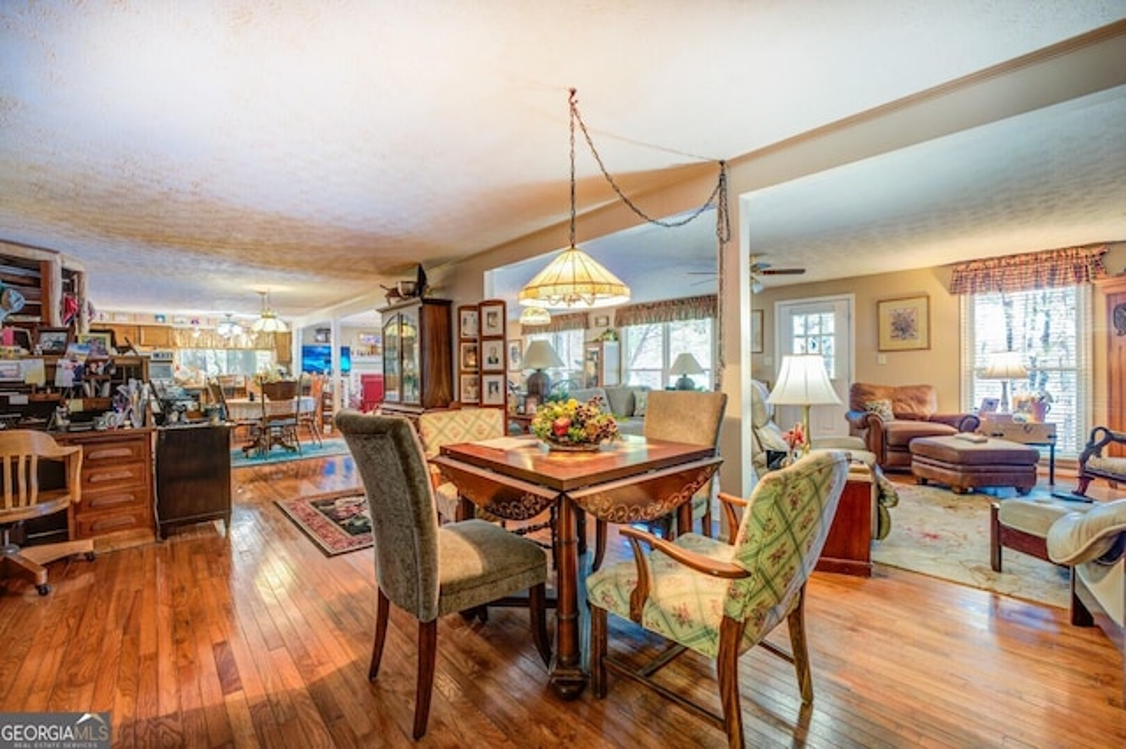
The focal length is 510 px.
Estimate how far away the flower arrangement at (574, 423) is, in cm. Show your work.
Endpoints: (531, 425), (617, 425)
True size ≈ 39.2 cm
Apparent size = 617 - 531 = 86 px
Distance from the camera = focal length * true size / apparent size = 510 * 39.2 / 86 = 232.5 cm
